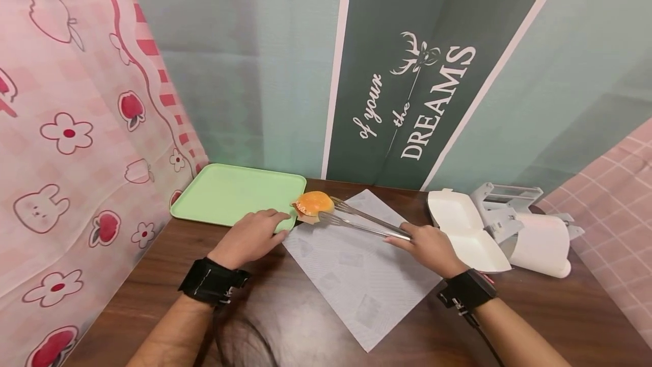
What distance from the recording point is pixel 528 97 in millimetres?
490

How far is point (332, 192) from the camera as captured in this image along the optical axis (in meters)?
0.697

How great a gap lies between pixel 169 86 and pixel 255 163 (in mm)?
281

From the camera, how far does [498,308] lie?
13.48 inches

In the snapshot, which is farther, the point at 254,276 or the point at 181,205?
the point at 181,205

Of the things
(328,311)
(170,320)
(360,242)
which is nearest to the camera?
(170,320)

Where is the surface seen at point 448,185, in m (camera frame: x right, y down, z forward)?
(0.359, 0.004, 0.661)

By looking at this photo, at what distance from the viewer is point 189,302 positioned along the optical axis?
322 mm

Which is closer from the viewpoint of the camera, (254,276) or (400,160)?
(254,276)

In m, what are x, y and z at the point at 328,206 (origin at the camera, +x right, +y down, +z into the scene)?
(0.017, 0.060, 0.551)

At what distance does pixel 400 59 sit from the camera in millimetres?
443

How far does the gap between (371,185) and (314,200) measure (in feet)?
0.769

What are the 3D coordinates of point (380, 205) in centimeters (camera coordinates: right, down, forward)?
(16.3, 6.7, 64.0)

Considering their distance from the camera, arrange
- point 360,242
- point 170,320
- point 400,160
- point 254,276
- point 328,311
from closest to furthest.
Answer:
point 170,320
point 328,311
point 254,276
point 360,242
point 400,160

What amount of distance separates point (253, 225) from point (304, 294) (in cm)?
19.3

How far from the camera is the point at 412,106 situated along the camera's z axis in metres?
0.528

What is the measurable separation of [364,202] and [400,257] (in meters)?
0.186

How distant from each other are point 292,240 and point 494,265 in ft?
1.498

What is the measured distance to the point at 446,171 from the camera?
2.085ft

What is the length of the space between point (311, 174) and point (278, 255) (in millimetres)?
284

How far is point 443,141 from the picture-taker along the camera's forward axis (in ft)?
1.906

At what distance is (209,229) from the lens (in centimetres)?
56.1

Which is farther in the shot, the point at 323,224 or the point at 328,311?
the point at 323,224
